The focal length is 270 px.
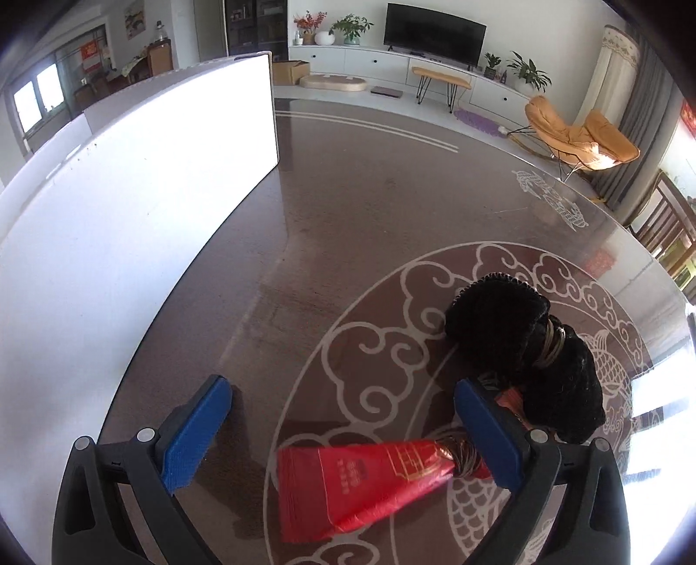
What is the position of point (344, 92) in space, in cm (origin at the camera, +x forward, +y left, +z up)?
(174.8, -3.5, 176.2)

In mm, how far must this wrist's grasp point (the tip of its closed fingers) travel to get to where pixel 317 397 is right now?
21

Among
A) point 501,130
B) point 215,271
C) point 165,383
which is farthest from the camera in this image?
point 501,130

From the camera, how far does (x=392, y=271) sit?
5.98 inches

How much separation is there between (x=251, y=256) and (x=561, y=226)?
287 millimetres

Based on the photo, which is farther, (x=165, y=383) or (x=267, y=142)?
(x=267, y=142)

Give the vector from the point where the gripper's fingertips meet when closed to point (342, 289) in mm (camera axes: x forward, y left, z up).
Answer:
(14, -1, 42)

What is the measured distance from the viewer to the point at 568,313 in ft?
0.47

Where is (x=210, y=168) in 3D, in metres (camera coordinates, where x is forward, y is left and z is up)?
(0.136, 0.079, 0.082)

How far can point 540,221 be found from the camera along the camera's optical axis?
195 mm

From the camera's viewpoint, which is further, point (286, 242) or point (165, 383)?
point (286, 242)

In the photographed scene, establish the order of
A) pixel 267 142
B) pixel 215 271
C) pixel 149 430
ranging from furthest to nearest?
pixel 267 142 → pixel 215 271 → pixel 149 430

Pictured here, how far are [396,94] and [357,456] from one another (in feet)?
8.39

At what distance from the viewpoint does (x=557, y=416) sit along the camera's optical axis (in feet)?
0.25

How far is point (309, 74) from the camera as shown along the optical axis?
75.97 inches

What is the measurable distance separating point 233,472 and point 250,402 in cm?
3.5

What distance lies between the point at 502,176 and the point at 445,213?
125 mm

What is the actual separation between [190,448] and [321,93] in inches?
96.40

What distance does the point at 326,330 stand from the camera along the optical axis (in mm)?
131

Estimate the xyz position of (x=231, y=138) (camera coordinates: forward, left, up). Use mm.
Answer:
(139, 71, 106)

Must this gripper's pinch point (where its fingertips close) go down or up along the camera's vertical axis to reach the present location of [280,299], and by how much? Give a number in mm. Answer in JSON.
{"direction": "up", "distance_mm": 36}

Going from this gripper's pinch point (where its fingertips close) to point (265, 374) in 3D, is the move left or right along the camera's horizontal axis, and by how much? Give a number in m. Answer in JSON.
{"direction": "left", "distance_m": 0.035}

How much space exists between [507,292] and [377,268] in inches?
2.99

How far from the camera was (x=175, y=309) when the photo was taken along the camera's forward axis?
133 mm

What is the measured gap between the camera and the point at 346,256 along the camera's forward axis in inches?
6.13

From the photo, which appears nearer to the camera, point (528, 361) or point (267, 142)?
point (528, 361)

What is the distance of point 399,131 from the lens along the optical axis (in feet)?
0.85
